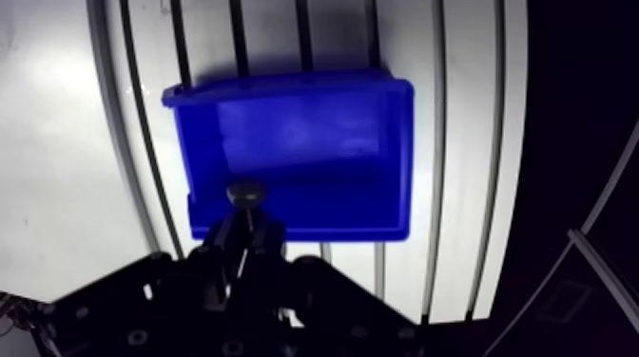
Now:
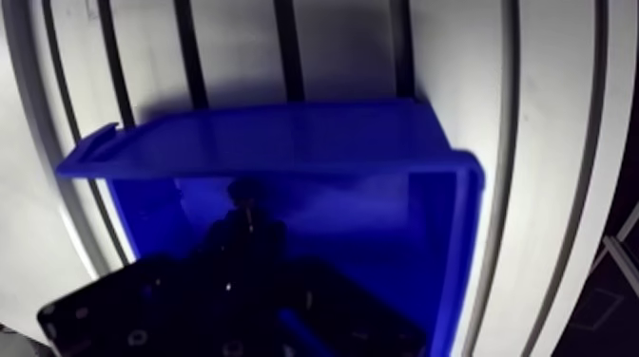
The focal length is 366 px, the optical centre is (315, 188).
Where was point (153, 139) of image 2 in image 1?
[223, 87]
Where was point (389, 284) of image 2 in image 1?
[369, 193]
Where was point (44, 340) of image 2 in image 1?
hidden
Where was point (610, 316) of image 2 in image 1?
[581, 307]
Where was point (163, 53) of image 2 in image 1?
[219, 39]
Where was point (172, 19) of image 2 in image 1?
[228, 17]
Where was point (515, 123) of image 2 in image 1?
[445, 85]
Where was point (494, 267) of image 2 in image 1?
[442, 187]
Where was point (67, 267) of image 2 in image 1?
[109, 212]
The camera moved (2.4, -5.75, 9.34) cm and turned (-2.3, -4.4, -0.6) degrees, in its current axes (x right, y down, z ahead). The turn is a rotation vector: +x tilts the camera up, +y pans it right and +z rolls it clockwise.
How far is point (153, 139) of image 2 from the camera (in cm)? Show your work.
Match in image 1: (223, 87)
Lens distortion: too large to triangulate
Estimated depth ≈ 14.0 cm
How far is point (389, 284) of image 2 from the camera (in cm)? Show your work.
Match in image 1: (369, 193)
Lens distortion: small
With the camera's turn undone = (369, 193) rotated by (2.3, 4.4, 0.6) degrees = (398, 179)
Disparity in y = 179 - 284 = -105 px
Pixels from centre = 179 - 188 = -9 px
Depth = (focal length * move down - pixels from centre * move ahead) / disparity = (366 * (-5.75) - (-9) * 9.34) / (-105) = (-2104.5 - (-84.06)) / (-105) = -2020.44 / (-105) = 19.2 cm
